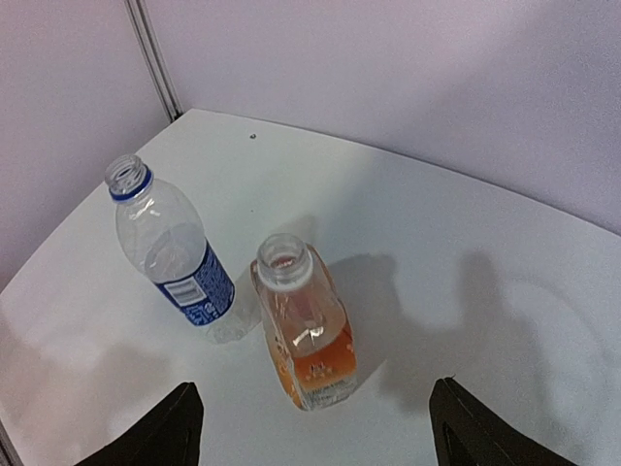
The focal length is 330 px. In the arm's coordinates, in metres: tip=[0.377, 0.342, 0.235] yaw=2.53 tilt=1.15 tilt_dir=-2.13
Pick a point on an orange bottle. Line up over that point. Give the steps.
Orange bottle: at (307, 327)
Going straight down, the gripper lands at: (345, 446)
Error right in the picture ≈ -0.014 m
Error up in the picture ≈ 0.063 m
Picture right, in the arm's axes = (cos(yaw), sin(yaw)) = (cos(2.53), sin(2.53)) = (-0.819, 0.574)
Picture up, in the arm's axes = (-sin(yaw), cos(yaw)) = (-0.574, -0.819)
Move = error right * picture right + error up * picture up = -0.014 * (-0.819, 0.574) + 0.063 * (-0.574, -0.819) = (-0.025, -0.060) m
Goal = tip + move = (0.377, 0.342) + (-0.025, -0.060) = (0.352, 0.282) m
Length of the move = sqrt((-0.025)^2 + (-0.060)^2) = 0.065 m
Lined up before the move (within 0.02 m)? 0.065 >= 0.02, so no
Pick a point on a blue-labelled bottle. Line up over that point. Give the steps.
Blue-labelled bottle: at (160, 233)
Going straight down, the gripper lands at: (345, 446)
Error right in the picture ≈ -0.106 m
Error up in the picture ≈ 0.113 m
Picture right, in the arm's axes = (cos(yaw), sin(yaw)) = (cos(2.53), sin(2.53)) = (-0.819, 0.574)
Picture up, in the arm's axes = (-sin(yaw), cos(yaw)) = (-0.574, -0.819)
Move = error right * picture right + error up * picture up = -0.106 * (-0.819, 0.574) + 0.113 * (-0.574, -0.819) = (0.022, -0.153) m
Goal = tip + move = (0.377, 0.342) + (0.022, -0.153) = (0.399, 0.189) m
Length of the move = sqrt(0.022^2 + (-0.153)^2) = 0.155 m
Lined up before the move (within 0.02 m)? 0.155 >= 0.02, so no
